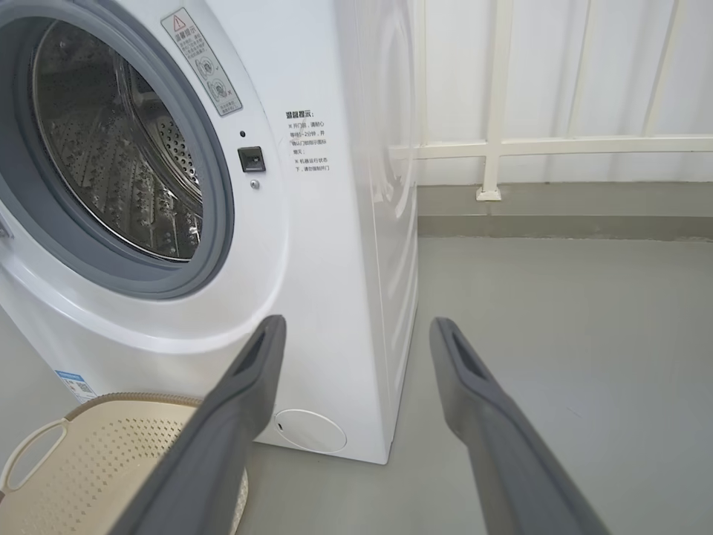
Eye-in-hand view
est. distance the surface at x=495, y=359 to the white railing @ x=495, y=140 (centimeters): 60.0
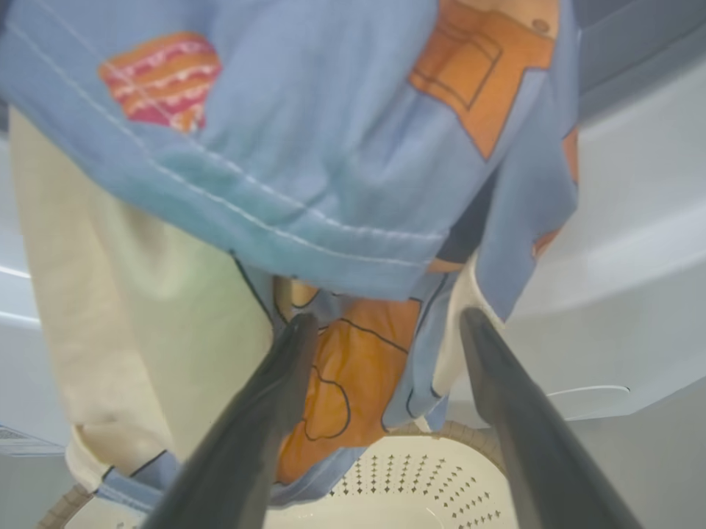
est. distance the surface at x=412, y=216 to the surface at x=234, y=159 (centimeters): 3.0
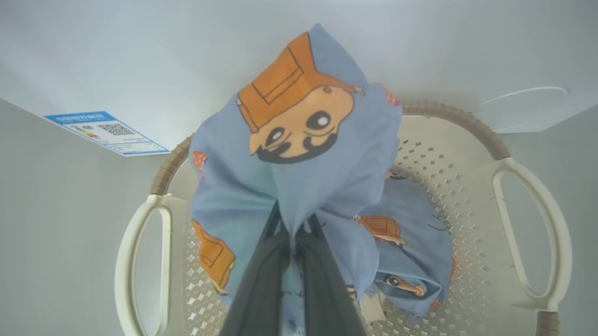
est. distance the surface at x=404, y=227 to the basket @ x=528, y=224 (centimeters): 23.3
